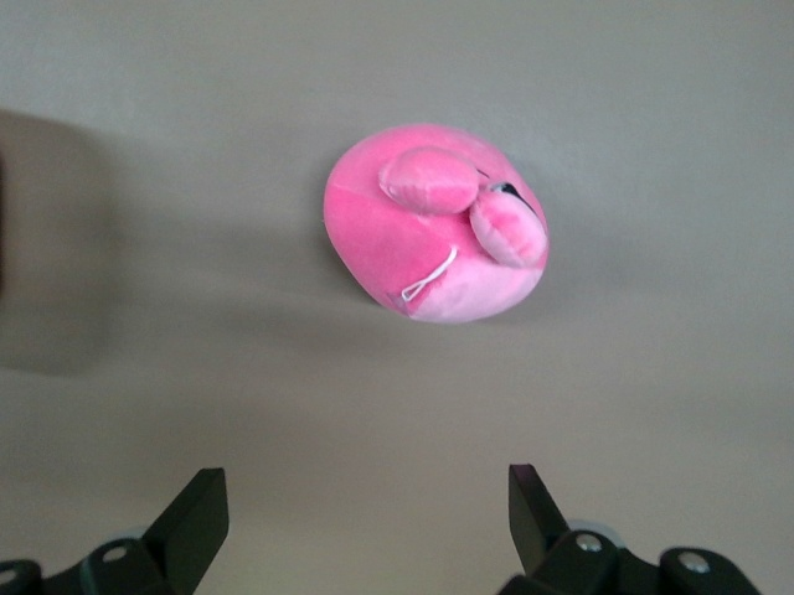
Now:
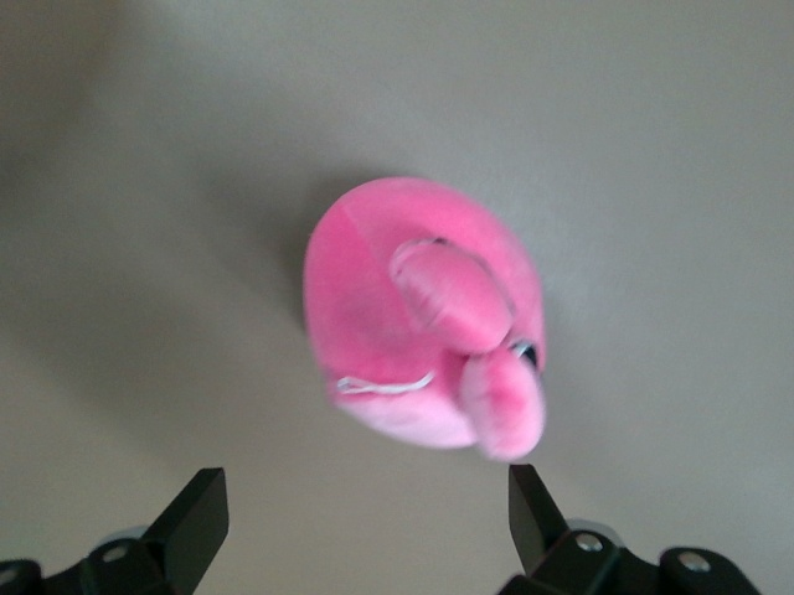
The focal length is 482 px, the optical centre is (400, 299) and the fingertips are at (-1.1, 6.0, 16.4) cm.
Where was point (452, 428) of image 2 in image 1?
[494, 278]
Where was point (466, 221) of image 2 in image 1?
[418, 137]
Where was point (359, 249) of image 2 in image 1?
[359, 202]
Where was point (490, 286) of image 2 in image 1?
[449, 156]
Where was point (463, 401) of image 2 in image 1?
[486, 249]
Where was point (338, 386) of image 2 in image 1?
[403, 300]
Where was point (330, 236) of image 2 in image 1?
[336, 208]
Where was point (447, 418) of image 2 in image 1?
[487, 271]
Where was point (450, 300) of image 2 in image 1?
[427, 179]
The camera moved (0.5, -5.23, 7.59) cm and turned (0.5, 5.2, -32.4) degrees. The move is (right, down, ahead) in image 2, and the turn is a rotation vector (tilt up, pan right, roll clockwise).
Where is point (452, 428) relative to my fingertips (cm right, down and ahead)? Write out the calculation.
Match in image 1: (494, 278)
Lens distortion: small
Without the rotation = (494, 278) rotated by (-0.5, -5.2, 32.4) degrees = (447, 323)
Disparity in y = 323 − 428 = -105 px
Pixels from centre = 323 − 299 = 24 px
Depth = (focal length × move down − pixels from centre × move ahead) ÷ disparity = (482 × (-5.23) − 24 × 7.59) ÷ (-105) = (-2520.86 − 182.16) ÷ (-105) = -2703.02 ÷ (-105) = 25.7 cm
Right of the camera = (x − centre x) × depth ÷ focal length = (452 − 400) × 25.7 ÷ 482 = 2.8 cm
Down from the camera = (y − centre y) × depth ÷ focal length = (428 − 299) × 25.7 ÷ 482 = 6.9 cm
Offset = (right, down, depth) − fingertips = (2.8, 6.9, 25.7) − (-1.1, 6.0, 16.4) = (3.9, 0.9, 9.3) cm
Would closing now pinch that exact spot? no
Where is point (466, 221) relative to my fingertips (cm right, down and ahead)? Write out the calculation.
Match in image 1: (418, 137)
Lens distortion: small
Without the rotation = (418, 137) rotated by (-0.5, -5.2, 32.4) degrees = (459, 165)
Disparity in y = 165 − 221 = -56 px
Pixels from centre = 165 − 299 = -134 px
Depth = (focal length × move down − pixels from centre × move ahead) ÷ disparity = (482 × (-5.23) − (-134) × 7.59) ÷ (-56) = (-2520.86 − (-1017.06)) ÷ (-56) = -1503.8 ÷ (-56) = 26.9 cm
Right of the camera = (x − centre x) × depth ÷ focal length = (466 − 400) × 26.9 ÷ 482 = 3.7 cm
Down from the camera = (y − centre y) × depth ÷ focal length = (221 − 299) × 26.9 ÷ 482 = -4.4 cm
Offset = (right, down, depth) − fingertips = (3.7, -4.4, 26.9) − (-1.1, 6.0, 16.4) = (4.8, -10.4, 10.5) cm
Would closing now pinch that exact spot? no
